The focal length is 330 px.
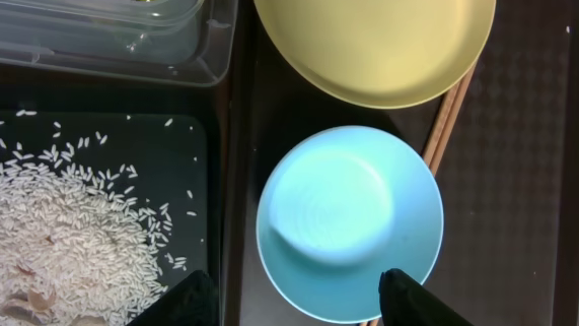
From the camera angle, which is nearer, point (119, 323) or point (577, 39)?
point (119, 323)

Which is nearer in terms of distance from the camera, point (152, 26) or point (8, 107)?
point (152, 26)

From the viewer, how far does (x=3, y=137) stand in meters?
0.205

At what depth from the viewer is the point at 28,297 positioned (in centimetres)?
20.4

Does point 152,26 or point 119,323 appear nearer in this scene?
point 152,26

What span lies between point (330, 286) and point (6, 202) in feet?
0.701

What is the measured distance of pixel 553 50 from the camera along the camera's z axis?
281mm

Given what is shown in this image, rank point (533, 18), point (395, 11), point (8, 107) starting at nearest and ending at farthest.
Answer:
point (8, 107) → point (395, 11) → point (533, 18)

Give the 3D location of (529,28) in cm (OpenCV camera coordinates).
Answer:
(20.4, -11.4, 27.7)

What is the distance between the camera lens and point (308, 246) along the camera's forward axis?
238 mm

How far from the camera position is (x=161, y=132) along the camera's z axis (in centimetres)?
22.2

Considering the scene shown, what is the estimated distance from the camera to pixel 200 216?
0.226 metres

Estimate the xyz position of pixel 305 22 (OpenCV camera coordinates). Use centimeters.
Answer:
(1.2, -10.1, 23.8)

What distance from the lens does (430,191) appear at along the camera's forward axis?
8.28 inches

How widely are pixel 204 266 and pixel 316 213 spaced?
0.286 feet

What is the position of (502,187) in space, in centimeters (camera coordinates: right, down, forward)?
(17.9, 2.0, 27.2)

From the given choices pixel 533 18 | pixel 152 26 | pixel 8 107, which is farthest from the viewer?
pixel 533 18

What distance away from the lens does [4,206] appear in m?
0.203

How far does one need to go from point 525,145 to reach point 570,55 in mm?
91

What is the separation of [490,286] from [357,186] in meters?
0.148

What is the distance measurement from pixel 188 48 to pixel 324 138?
108 millimetres

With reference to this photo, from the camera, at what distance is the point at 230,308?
0.753 feet

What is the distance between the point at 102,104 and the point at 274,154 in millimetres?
116
